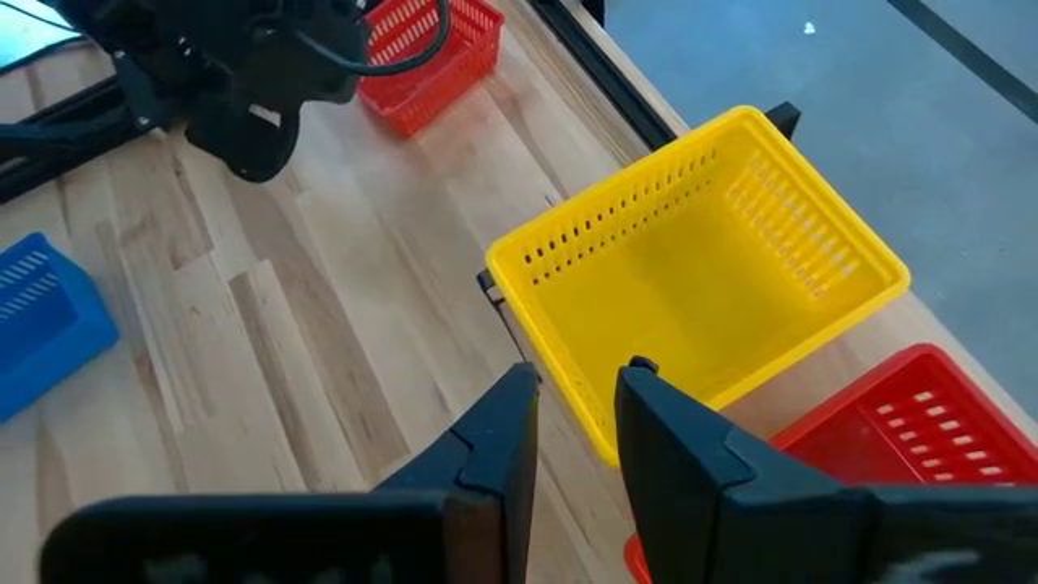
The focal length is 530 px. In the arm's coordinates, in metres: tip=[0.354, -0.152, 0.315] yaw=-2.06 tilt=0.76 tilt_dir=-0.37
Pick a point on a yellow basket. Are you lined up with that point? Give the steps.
Yellow basket: pixel (707, 265)
Going straight down, the gripper lands at: (590, 478)
Offset right in the image ≈ 0.073 m
Offset up in the image ≈ 0.107 m
Image right, in the arm's axes = (cos(yaw), sin(yaw)) = (cos(-2.06), sin(-2.06)) = (-0.470, -0.883)
Image up, in the arm's axes = (-sin(yaw), cos(yaw)) = (0.883, -0.470)
Move = offset right · image right + offset up · image up = 0.073 · (-0.470, -0.883) + 0.107 · (0.883, -0.470) = (0.060, -0.115) m
Goal = tip + move = (0.354, -0.152) + (0.060, -0.115) = (0.414, -0.267) m
Length of the move = √(0.060² + (-0.115)²) = 0.130 m
Lined up (within 0.02 m)? 0.130 ≥ 0.02, so no
